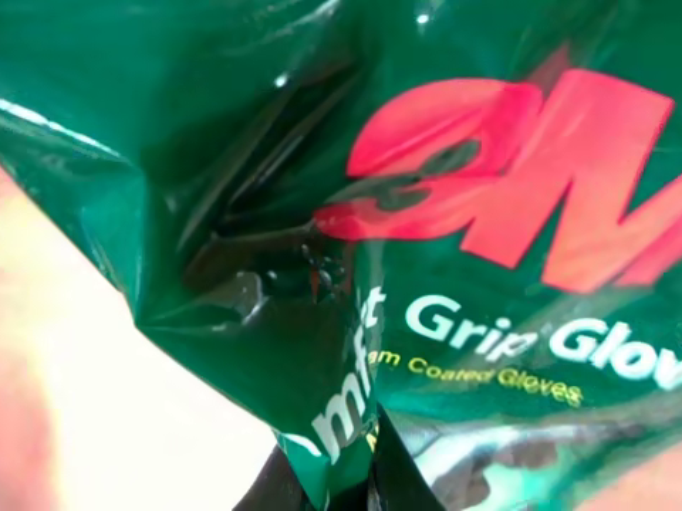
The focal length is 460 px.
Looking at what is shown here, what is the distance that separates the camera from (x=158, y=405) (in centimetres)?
35.9

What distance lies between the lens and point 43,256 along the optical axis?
0.456 meters

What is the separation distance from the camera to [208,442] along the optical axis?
1.101 feet

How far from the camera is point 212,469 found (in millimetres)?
328

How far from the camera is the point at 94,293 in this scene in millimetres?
419

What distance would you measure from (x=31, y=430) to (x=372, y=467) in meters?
0.444

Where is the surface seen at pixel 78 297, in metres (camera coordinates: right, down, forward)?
(-0.241, 0.039, 0.423)

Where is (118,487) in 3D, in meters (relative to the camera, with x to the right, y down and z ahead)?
(-0.170, 0.177, 0.349)

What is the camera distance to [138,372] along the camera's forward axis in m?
0.375

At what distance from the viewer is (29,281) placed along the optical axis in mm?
452

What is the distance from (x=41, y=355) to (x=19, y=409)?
1.94 inches

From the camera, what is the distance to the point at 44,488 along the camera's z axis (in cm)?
37.2

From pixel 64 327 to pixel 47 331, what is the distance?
0.021 metres

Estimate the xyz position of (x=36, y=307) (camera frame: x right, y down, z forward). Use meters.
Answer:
(-0.292, 0.050, 0.438)

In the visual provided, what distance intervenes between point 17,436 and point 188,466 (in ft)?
0.595

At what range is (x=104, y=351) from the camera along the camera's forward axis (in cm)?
39.4
